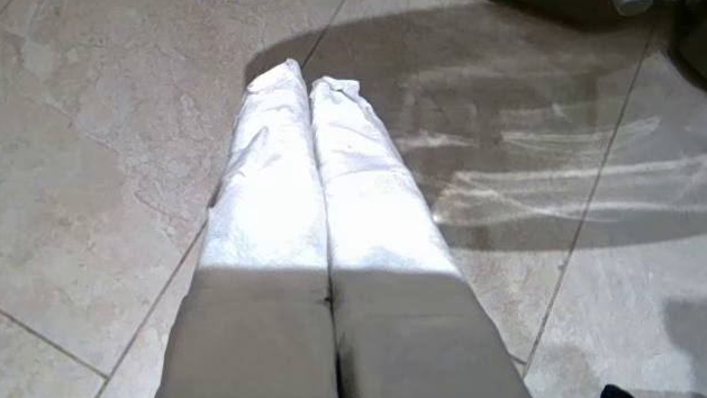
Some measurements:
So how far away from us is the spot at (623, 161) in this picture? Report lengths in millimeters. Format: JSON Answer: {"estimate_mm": 830}
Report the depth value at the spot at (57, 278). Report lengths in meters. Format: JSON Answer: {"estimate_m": 0.688}
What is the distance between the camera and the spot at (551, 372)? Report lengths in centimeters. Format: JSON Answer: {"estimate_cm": 73.5}
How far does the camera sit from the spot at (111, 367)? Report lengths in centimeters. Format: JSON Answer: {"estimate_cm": 66.9}
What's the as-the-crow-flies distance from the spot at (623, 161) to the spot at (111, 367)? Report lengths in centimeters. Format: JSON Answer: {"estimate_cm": 57.2}
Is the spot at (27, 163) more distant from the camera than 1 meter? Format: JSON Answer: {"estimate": false}
